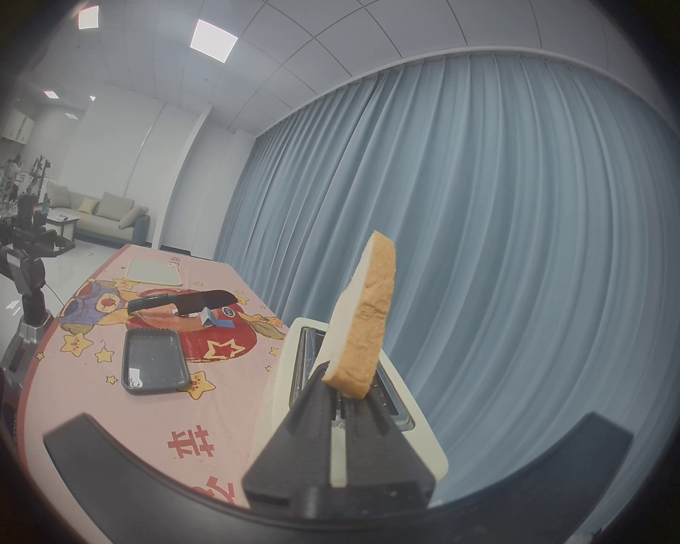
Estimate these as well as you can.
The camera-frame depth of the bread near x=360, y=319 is 6.5 cm.
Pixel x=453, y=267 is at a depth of 69.3 cm.
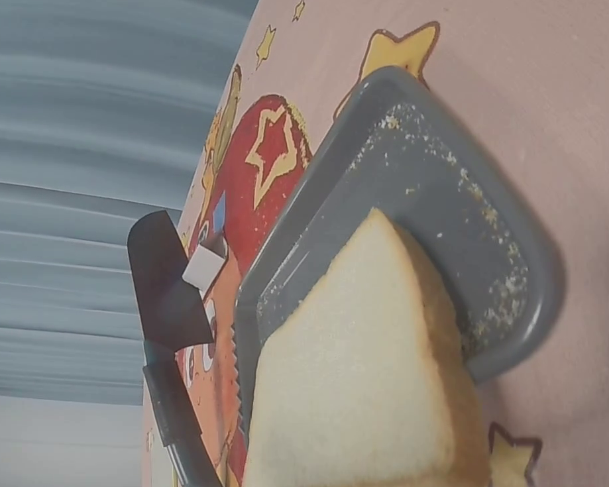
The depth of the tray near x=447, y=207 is 9.5 cm.
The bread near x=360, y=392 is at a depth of 7.7 cm.
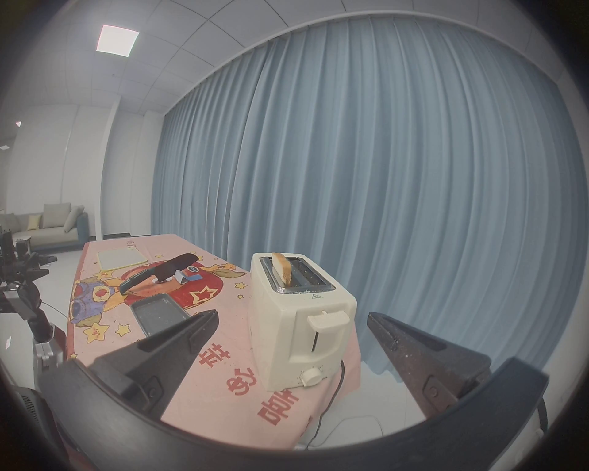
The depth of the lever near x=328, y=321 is 16.2 cm.
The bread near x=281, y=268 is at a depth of 22.8 cm.
